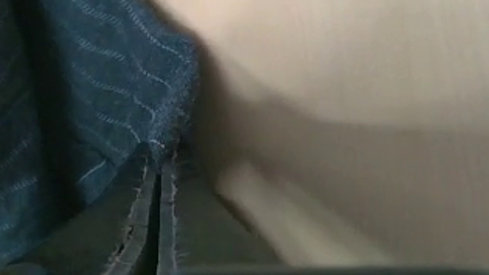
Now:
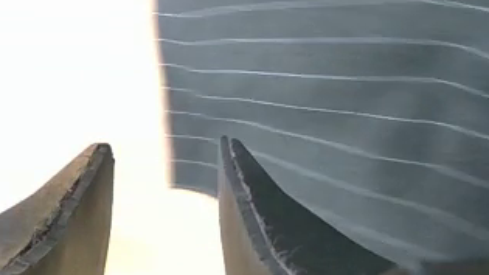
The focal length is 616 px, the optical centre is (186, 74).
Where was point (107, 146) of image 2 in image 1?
moved
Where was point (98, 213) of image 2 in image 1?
on the gripper
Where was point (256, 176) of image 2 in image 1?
on the gripper
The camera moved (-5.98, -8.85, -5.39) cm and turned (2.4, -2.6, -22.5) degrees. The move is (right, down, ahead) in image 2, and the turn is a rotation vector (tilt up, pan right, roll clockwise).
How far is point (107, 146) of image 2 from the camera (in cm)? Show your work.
Same point in image 1: it moved, so can't triangulate
Estimated depth ≈ 14.0 cm
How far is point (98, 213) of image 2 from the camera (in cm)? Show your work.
Same point in image 1: it moves with the camera, so can't triangulate
Estimated depth ≈ 12.1 cm
